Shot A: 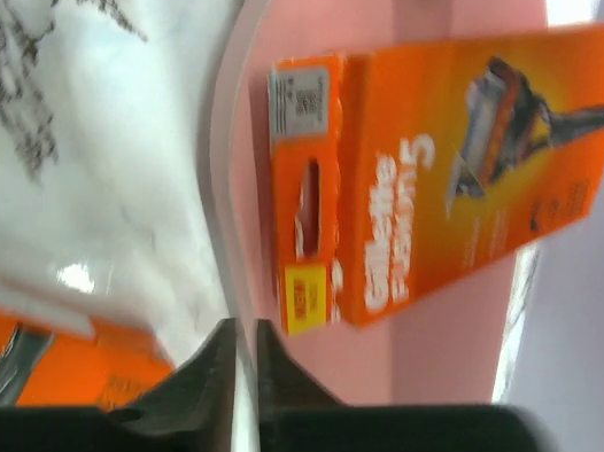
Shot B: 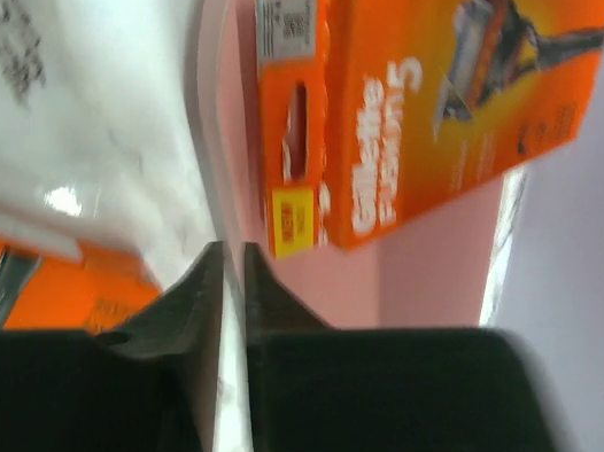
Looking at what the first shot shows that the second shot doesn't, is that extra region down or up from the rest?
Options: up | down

up

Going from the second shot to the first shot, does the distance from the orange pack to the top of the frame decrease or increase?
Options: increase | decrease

increase

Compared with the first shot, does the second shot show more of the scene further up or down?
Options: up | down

down

